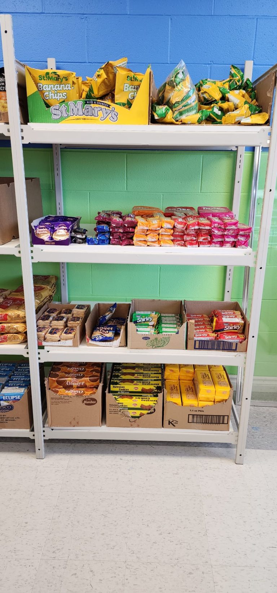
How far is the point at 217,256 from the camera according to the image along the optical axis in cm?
204

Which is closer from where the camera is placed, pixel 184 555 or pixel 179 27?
pixel 184 555

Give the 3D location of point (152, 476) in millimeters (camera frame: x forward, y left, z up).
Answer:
(2252, -77, -994)

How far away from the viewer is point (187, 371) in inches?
99.6

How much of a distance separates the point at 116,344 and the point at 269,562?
1.23 meters

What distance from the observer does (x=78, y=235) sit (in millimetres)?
2162

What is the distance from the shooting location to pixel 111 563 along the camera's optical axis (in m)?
1.76

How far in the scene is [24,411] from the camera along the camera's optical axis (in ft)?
7.81

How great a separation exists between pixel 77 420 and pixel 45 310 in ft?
2.26

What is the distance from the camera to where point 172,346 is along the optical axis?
2248 millimetres

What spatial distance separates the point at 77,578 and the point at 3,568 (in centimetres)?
32

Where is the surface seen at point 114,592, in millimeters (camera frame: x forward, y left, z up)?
(1640, 95, -1190)

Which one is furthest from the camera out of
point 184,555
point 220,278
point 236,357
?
point 220,278

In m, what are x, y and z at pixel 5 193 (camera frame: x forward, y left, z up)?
(2.12, 0.69, 0.54)

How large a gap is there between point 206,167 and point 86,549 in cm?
217

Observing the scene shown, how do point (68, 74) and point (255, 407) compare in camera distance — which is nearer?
point (68, 74)

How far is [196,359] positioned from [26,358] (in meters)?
1.40

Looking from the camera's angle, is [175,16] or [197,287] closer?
[175,16]

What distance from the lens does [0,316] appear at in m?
2.25

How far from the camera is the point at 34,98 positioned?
74.8 inches

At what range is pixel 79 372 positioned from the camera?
2473 millimetres

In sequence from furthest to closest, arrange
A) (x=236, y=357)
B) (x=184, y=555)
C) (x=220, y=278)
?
(x=220, y=278)
(x=236, y=357)
(x=184, y=555)

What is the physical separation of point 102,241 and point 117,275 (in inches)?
26.8
